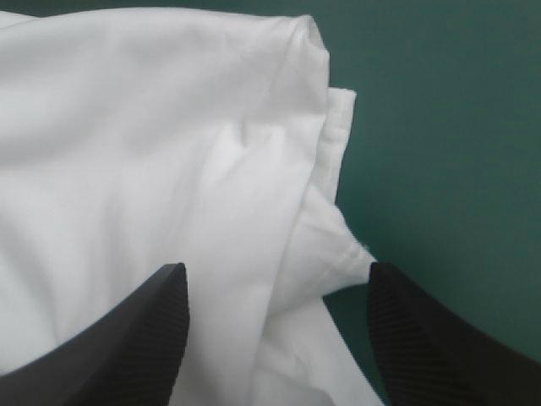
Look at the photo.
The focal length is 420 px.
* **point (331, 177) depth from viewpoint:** 18 cm.
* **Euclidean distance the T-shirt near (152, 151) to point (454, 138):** 13 cm.
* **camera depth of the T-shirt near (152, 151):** 19 cm.
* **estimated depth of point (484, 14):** 18 cm.
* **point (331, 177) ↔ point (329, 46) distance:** 6 cm.
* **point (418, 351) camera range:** 8 cm.
